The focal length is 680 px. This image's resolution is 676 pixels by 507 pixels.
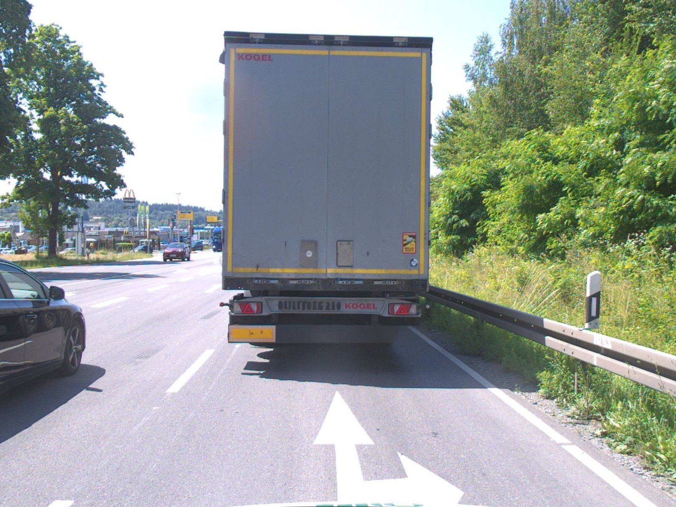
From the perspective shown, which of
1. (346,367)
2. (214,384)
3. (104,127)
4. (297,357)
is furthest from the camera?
(104,127)

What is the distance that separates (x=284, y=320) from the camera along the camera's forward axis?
930 cm

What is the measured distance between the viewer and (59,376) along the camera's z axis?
771cm

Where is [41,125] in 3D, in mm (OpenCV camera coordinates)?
(-23949, -9827, 54861)

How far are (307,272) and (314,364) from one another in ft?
4.54

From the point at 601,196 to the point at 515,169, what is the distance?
18.8 ft

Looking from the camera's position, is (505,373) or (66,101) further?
(66,101)

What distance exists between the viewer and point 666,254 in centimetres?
1382

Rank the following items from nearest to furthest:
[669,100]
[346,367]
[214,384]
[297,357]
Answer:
[214,384]
[346,367]
[297,357]
[669,100]

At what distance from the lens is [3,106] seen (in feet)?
107

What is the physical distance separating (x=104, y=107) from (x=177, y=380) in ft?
166

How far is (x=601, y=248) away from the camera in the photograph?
16.9 metres

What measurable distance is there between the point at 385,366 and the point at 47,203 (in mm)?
47962

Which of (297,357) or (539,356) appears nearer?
(539,356)

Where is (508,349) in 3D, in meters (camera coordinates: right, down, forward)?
(2.38, 1.27, 9.56)

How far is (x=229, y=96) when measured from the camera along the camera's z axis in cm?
823

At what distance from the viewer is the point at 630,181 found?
51.8ft

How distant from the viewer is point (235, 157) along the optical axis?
27.1 feet

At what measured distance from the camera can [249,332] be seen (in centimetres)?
835

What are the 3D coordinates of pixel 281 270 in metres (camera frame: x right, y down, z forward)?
(-0.70, 0.20, 8.31)

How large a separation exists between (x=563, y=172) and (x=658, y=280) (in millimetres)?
7601

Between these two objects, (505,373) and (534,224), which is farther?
(534,224)

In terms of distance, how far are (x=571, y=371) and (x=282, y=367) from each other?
11.5 feet
